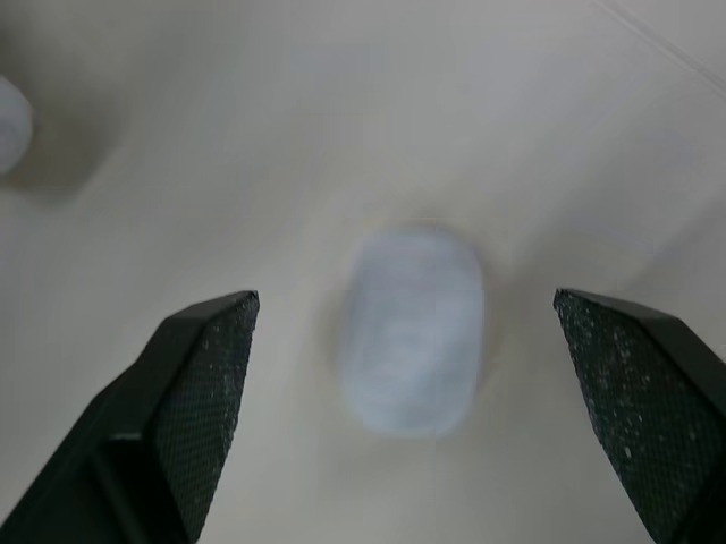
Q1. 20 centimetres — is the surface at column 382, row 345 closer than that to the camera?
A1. Yep

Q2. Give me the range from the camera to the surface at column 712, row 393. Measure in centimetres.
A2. 5.8 centimetres

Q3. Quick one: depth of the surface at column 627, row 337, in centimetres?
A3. 7.4 centimetres

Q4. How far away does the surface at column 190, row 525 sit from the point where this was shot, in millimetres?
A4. 64 millimetres

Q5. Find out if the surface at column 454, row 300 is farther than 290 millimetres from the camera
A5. Nope

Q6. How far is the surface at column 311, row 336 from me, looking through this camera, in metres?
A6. 0.139 metres

